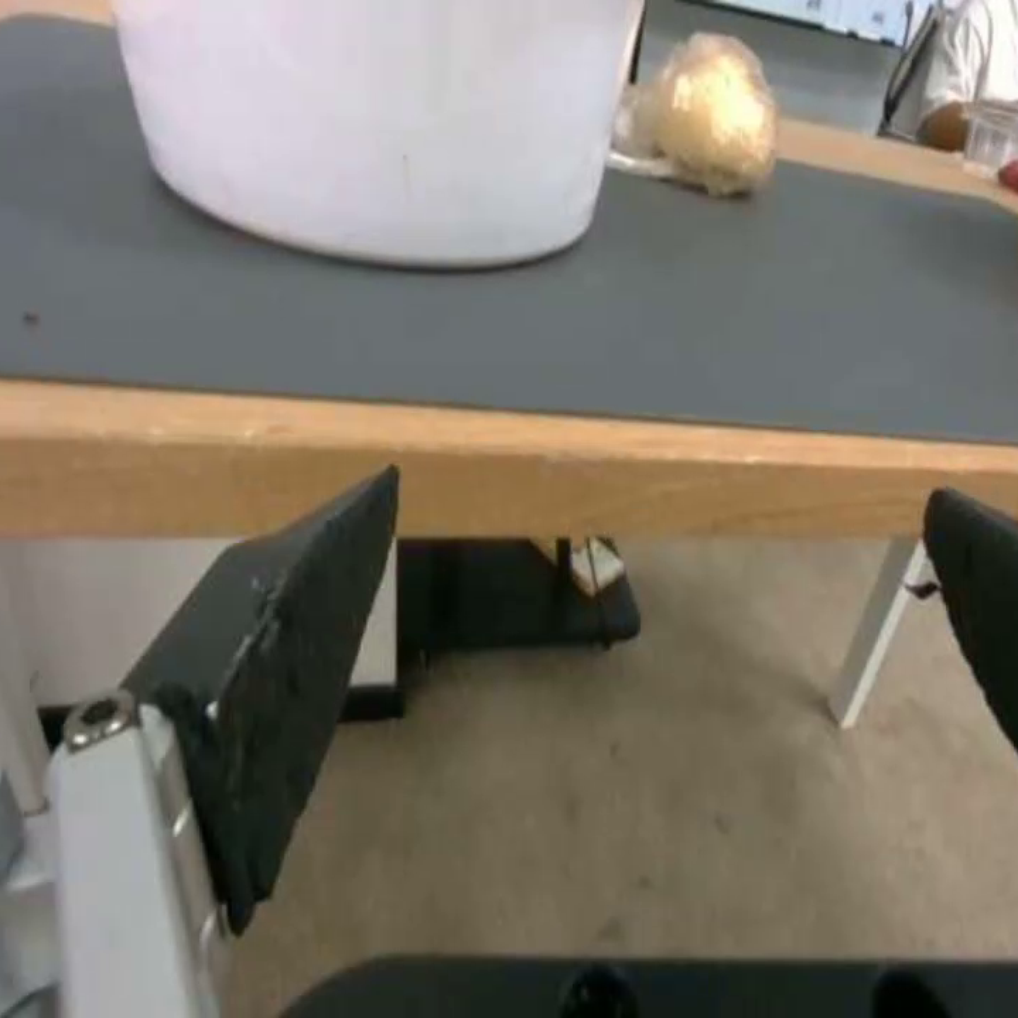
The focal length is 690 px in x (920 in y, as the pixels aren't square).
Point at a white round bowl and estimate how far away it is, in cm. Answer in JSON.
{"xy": [378, 120], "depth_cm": 22.9}
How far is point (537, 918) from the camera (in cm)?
94.6
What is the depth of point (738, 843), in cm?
108.4
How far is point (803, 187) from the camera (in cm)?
51.2
